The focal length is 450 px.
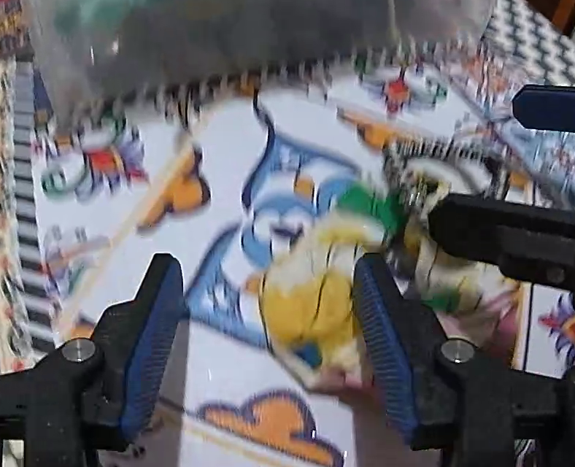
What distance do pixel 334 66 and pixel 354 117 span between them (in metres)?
0.037

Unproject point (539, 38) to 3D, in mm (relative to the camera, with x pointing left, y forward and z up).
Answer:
(-188, 269, 134)

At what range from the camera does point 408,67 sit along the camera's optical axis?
0.725 feet

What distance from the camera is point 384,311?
9.8cm

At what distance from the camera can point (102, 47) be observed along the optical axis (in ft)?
0.507

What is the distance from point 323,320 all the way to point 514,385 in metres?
0.068

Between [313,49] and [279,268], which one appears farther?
[313,49]

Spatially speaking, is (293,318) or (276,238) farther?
(276,238)

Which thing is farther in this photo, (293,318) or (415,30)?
(415,30)

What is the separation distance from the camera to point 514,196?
17.9 centimetres

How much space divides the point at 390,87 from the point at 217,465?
181 millimetres

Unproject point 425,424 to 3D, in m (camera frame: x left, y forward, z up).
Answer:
(-0.023, 0.069, -0.033)

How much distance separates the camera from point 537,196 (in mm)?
181

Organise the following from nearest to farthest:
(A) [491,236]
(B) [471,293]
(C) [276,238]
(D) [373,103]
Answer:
1. (A) [491,236]
2. (B) [471,293]
3. (C) [276,238]
4. (D) [373,103]

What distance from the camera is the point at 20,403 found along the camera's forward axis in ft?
0.226

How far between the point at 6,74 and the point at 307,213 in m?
0.169

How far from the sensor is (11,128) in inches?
6.72

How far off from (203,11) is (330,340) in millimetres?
132

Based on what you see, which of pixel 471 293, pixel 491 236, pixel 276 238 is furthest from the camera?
pixel 276 238

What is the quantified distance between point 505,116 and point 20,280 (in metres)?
0.234

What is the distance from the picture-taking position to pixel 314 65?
0.695 ft

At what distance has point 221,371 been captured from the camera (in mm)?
131

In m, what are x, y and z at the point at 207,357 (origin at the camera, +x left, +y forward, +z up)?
(0.024, 0.133, -0.039)
